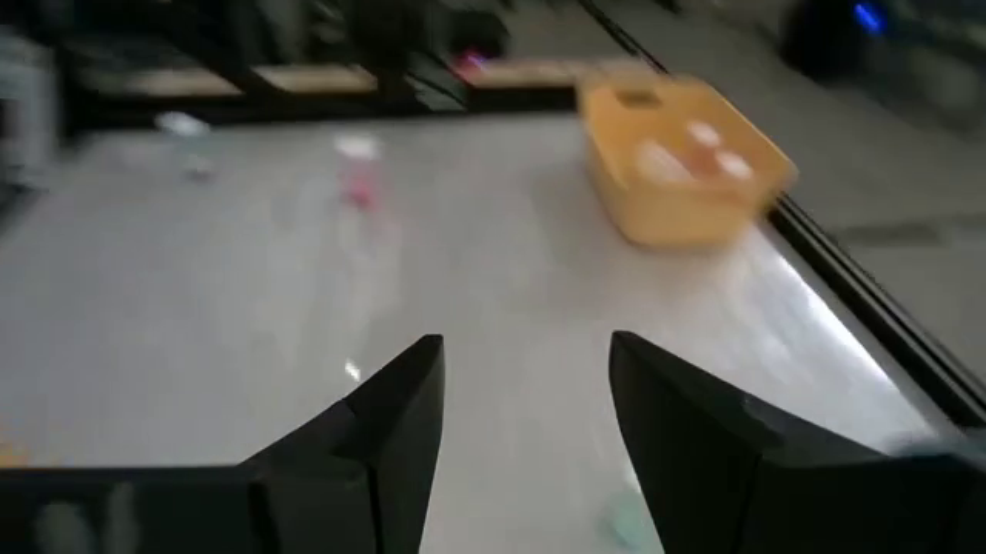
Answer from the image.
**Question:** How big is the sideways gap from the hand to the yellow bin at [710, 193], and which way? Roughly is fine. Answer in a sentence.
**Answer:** Measured sideways from the fingers, the position of the yellow bin at [710, 193] is 17 centimetres right.

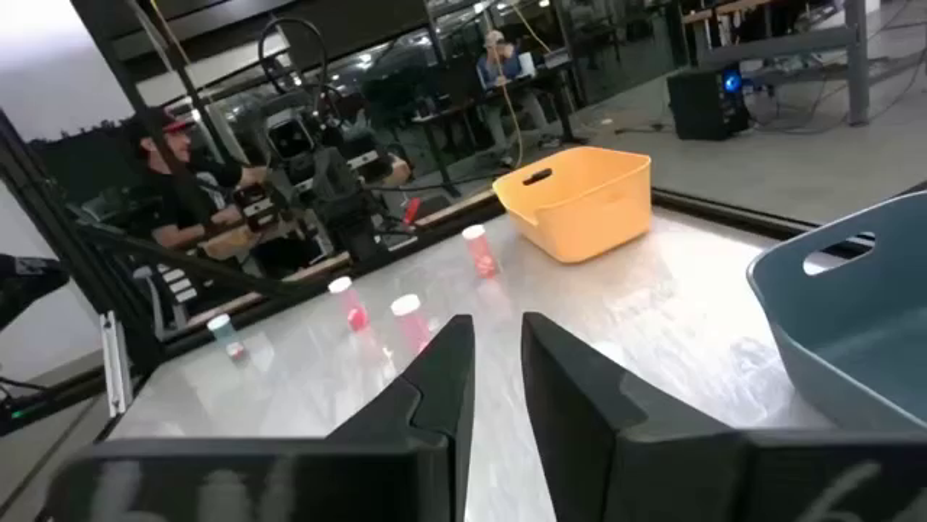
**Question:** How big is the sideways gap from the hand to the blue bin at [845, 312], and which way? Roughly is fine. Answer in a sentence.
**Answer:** Measured sideways from the fingers, the position of the blue bin at [845, 312] is 23 centimetres right.

